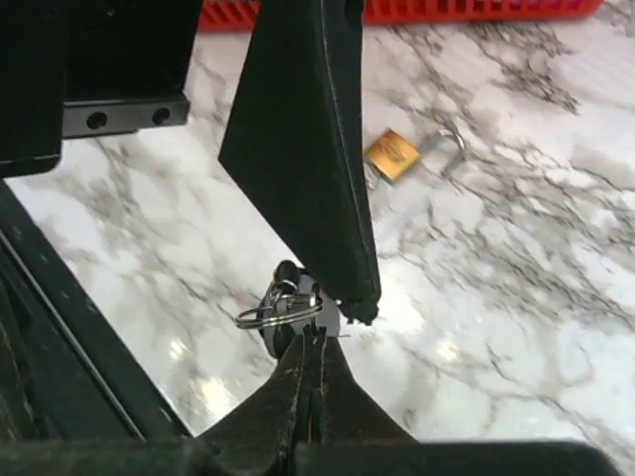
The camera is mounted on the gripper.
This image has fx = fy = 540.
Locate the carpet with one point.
Not in view
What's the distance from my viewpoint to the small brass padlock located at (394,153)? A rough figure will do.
42 cm
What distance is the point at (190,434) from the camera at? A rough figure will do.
39 cm
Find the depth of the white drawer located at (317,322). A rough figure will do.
No white drawer visible
